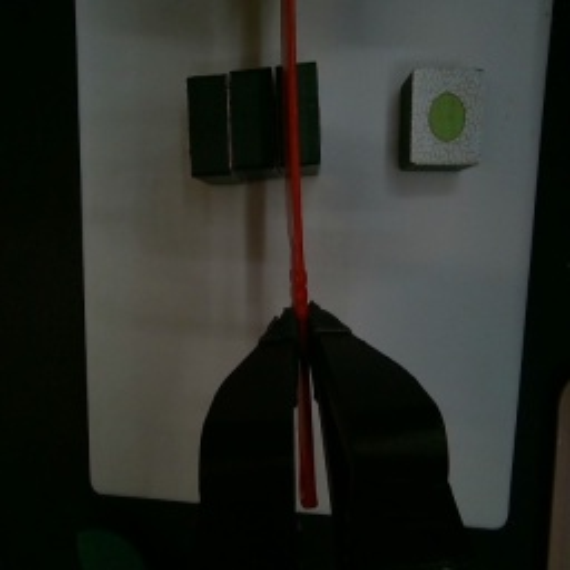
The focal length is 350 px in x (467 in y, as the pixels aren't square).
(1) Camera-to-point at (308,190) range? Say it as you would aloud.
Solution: Twenty-one centimetres
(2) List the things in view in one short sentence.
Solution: There is a black gripper, a red stick, three dark green blocks, a white-topped block with a green spot, and a white board.
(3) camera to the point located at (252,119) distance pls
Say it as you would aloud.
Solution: Seventeen centimetres
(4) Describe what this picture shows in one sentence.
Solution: A black gripper holds a thin red stick over a white board with several small dark green blocks and a speckled white block marked with a green circle.
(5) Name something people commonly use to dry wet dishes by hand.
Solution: A tea towel
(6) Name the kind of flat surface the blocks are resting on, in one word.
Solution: Board
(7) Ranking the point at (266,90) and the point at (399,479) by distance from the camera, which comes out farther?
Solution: The point at (266,90)
